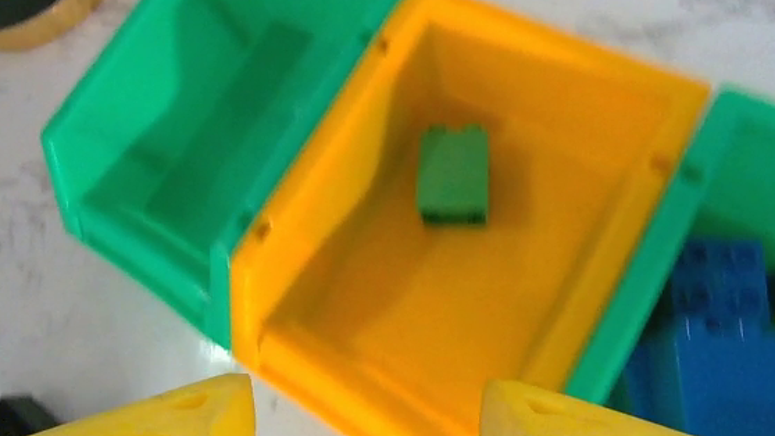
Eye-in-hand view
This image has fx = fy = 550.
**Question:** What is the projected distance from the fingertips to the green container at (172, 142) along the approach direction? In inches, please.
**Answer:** Something like 8.9 in.

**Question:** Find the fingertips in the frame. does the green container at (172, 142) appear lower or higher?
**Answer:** The green container at (172, 142) is higher in the frame.

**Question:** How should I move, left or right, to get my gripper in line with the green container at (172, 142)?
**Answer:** I'd say left.

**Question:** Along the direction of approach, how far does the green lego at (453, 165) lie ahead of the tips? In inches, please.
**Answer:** Approximately 6.2 in.

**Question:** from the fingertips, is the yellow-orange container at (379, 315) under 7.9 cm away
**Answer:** No.

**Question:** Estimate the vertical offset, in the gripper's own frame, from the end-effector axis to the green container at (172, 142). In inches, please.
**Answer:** The up/down move of the end effector in its own frame that lines it up with the green container at (172, 142) is 1.2 in down.

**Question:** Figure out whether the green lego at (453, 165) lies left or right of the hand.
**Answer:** I'm going with right.

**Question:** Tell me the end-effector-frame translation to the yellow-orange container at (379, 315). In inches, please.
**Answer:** Go 0.2 in right, 3.6 in down and 5.8 in forward.

